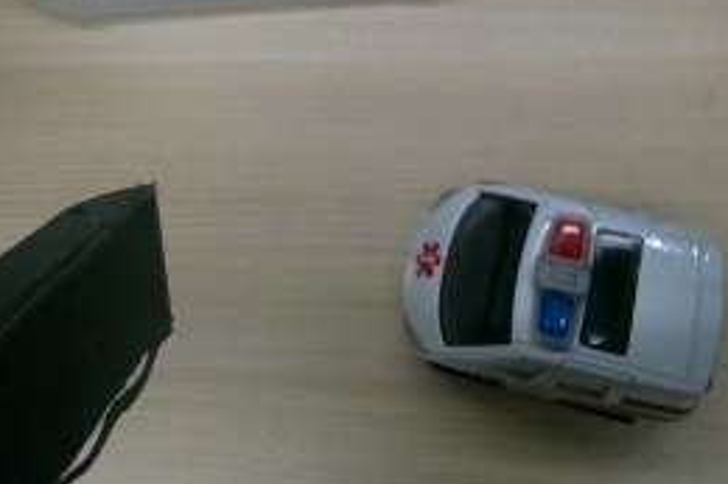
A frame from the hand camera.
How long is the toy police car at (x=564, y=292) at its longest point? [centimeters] roughly 5.7 cm
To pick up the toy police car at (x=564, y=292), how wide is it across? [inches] roughly 1.5 in
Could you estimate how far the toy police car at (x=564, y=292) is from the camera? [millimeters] roughly 109 mm
